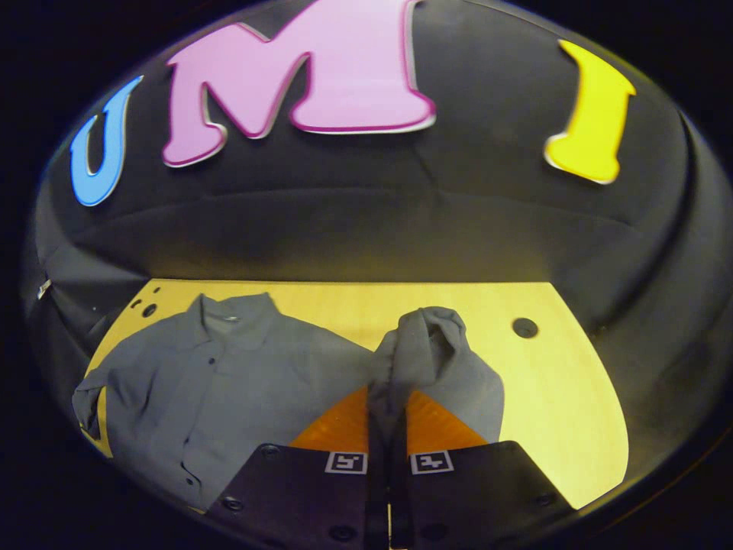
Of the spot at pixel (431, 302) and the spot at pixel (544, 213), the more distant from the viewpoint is the spot at pixel (431, 302).
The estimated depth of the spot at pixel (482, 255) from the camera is 405 millimeters.
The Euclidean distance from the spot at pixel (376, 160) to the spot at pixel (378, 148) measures 19 millimeters.
